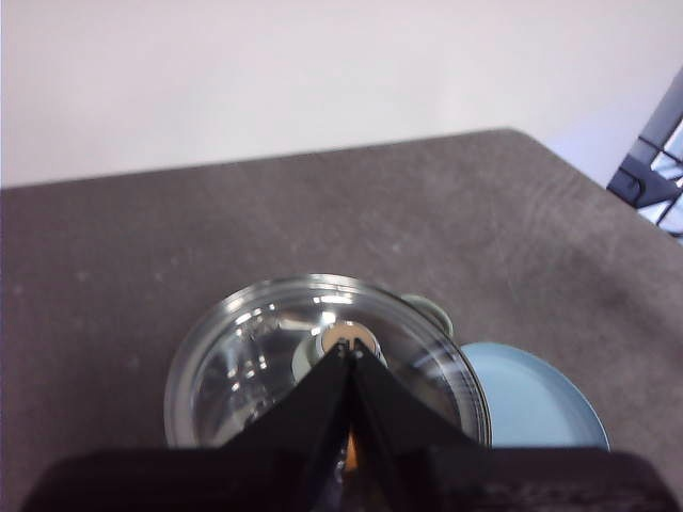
The gripper needs to line up with the lid at pixel column 242, row 357; what side-to-side move does that take? Tell me briefly.
=> Probably 9 cm left.
how far forward must the claw go to be level with the lid at pixel column 242, row 357
Tell me briefly.
=> Roughly 23 cm.
Homework: given the wrist camera view, must the robot's hand move up or down to point directly at the lid at pixel column 242, row 357? Tell me briefly.
=> Should be down.
